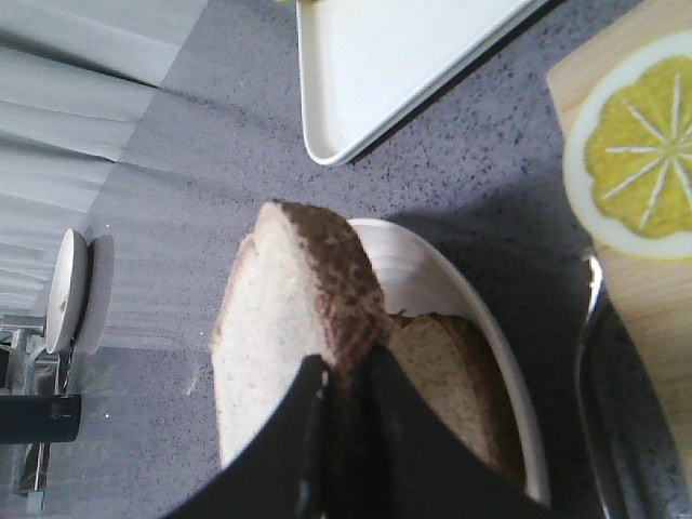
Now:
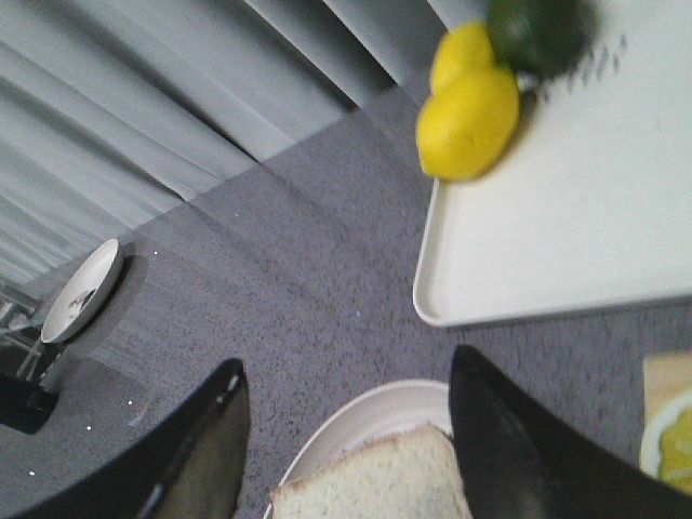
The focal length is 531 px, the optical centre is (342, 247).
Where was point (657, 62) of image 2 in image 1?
out of view
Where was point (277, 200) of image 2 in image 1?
[181, 116]
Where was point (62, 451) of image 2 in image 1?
[92, 445]
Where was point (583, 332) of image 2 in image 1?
[483, 86]
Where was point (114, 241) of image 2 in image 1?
[70, 231]
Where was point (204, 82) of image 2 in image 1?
[48, 19]
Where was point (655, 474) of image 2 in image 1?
[589, 209]
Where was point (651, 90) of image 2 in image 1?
out of view
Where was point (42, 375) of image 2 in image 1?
[65, 383]
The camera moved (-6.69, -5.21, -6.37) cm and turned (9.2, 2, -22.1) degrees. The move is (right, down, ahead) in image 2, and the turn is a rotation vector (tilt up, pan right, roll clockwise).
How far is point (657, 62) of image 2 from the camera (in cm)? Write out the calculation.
Match in image 1: out of view, so can't triangulate
Depth ≈ 35.8 cm
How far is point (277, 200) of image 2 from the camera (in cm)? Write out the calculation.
Match in image 1: (181, 116)
Lens distortion: small
Without the rotation = (181, 116) rotated by (-9.2, -2, 22.1) degrees = (211, 148)
Disparity in x = 211 - 277 = -66 px
Pixels from centre = 211 - 342 = -131 px
Depth = (focal length × move right - pixels from centre × move ahead) / disparity = (531 × (-6.69) - (-131) × (-6.37)) / (-66) = (-3552.39 - 834.47) / (-66) = -4386.86 / (-66) = 66.5 cm
